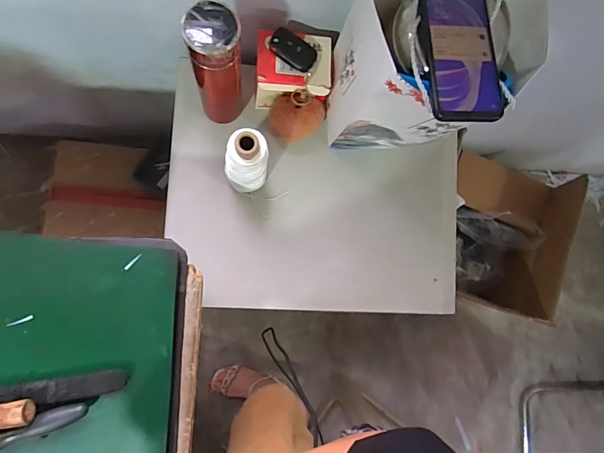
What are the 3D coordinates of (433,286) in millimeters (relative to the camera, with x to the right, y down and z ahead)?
(235, 106, 700)

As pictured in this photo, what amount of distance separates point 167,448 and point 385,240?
0.447 metres

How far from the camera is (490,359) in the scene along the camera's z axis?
4.757 ft

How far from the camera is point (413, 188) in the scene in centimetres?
69.5

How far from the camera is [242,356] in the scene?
4.037 feet

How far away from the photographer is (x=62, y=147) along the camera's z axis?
3.472 feet

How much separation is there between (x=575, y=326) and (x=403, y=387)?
0.755 m

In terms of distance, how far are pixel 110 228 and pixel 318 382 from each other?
2.635 ft

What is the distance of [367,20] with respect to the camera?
441mm

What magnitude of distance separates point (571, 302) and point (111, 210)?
1670mm

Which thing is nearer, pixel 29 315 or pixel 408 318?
pixel 29 315

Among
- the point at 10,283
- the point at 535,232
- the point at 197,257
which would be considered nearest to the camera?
the point at 10,283

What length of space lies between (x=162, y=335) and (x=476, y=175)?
3.565 ft

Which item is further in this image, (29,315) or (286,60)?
(286,60)

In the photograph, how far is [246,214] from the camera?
0.657 m

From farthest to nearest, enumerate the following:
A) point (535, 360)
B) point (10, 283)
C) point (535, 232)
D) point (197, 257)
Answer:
point (535, 360) > point (535, 232) > point (197, 257) > point (10, 283)

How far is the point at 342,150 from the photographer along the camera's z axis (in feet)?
2.221

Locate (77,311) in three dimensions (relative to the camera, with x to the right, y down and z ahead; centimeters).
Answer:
(-26.9, 10.2, 46.9)

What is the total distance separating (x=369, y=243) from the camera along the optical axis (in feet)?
2.241

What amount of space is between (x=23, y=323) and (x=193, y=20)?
15.56 inches

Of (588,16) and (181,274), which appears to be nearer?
(181,274)

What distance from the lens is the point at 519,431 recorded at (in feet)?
4.821

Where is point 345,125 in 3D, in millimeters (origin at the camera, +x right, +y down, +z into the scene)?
(66, -151, 586)
